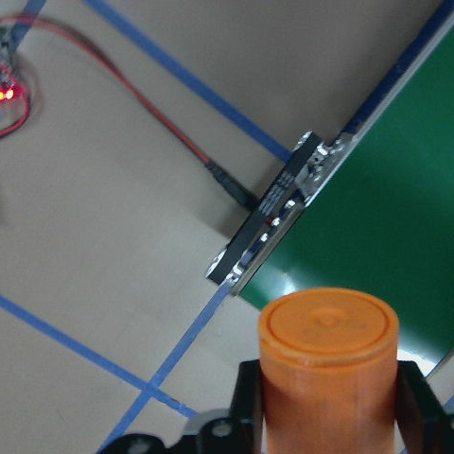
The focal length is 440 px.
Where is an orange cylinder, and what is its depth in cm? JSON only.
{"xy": [326, 340], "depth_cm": 13.4}
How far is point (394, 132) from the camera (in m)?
0.281
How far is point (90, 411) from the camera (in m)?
0.402
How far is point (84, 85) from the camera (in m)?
0.333
